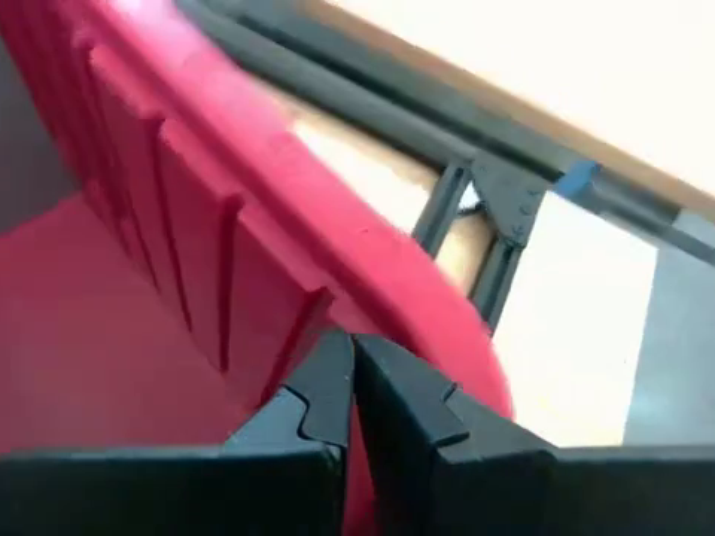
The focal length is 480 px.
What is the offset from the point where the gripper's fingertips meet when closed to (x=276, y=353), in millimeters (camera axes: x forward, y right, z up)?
(56, -29, -12)

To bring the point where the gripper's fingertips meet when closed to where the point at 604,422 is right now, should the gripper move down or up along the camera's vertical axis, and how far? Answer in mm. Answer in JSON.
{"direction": "down", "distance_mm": 78}

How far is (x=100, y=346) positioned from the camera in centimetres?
25.7

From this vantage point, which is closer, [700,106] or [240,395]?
[240,395]

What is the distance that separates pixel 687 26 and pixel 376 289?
1.801 ft

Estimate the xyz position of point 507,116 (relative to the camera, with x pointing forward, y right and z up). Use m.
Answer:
(0.405, 0.121, 0.124)

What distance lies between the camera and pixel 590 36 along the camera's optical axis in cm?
44.9

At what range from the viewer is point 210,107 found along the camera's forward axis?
0.425ft

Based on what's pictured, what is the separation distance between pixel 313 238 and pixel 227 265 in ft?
0.162

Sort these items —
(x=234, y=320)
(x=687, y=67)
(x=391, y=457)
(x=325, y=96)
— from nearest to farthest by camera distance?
(x=391, y=457) → (x=234, y=320) → (x=325, y=96) → (x=687, y=67)

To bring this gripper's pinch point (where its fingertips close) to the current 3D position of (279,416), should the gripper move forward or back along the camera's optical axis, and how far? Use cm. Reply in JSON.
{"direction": "back", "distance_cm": 4.5}

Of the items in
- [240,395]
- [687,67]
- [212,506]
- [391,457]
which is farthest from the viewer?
[687,67]

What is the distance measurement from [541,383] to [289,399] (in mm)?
283

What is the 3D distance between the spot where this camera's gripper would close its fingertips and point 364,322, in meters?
0.009

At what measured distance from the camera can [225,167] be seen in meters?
0.132

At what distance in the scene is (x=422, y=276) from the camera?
116 millimetres

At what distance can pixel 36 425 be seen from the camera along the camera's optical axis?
0.233 meters

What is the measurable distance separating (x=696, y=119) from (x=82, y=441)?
518 millimetres

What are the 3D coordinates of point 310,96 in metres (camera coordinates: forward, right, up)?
(0.367, -0.036, 0.131)

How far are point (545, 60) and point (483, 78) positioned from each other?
69 mm

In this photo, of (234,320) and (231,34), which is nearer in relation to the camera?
(234,320)

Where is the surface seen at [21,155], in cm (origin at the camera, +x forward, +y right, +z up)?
(25.4, -18.8, 6.3)

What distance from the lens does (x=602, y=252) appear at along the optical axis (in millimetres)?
378

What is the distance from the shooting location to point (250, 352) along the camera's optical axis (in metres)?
0.191

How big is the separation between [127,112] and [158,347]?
15.6 centimetres

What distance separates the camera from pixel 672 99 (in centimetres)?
43.9

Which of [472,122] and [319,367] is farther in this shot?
[472,122]
